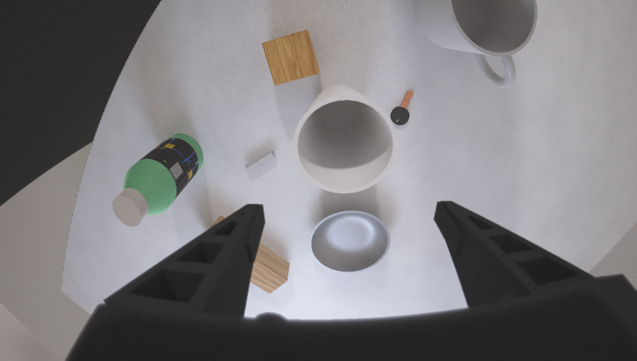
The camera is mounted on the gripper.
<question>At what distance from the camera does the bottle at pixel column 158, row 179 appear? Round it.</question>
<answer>About 0.23 meters.</answer>
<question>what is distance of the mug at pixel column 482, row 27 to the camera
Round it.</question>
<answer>About 0.23 meters.</answer>
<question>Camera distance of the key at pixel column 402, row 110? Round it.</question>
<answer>About 0.28 meters.</answer>
